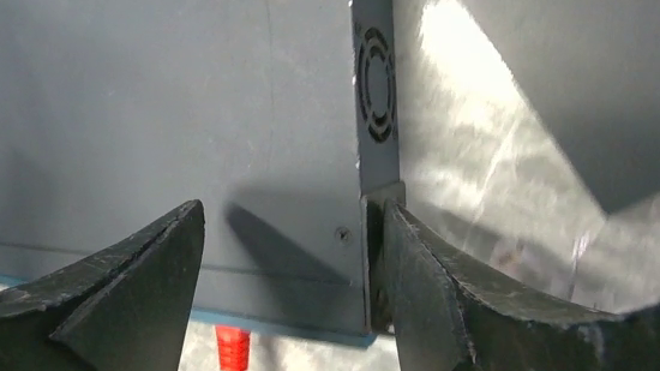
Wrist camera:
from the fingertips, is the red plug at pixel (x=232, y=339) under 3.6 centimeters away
nope
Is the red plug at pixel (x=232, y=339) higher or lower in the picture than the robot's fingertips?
lower
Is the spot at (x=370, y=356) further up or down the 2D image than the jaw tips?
down
